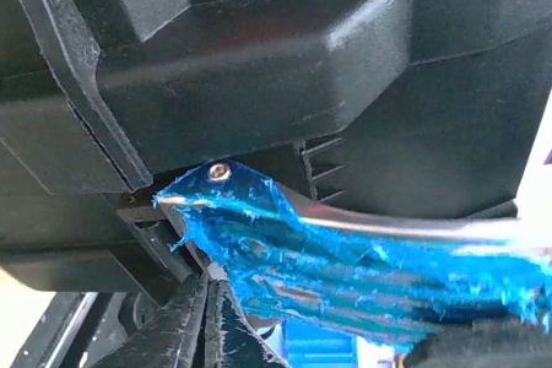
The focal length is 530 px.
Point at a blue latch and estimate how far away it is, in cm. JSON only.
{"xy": [322, 259], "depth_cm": 12.1}
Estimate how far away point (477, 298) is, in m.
0.118
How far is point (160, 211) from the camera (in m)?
0.132
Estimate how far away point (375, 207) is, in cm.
16.4
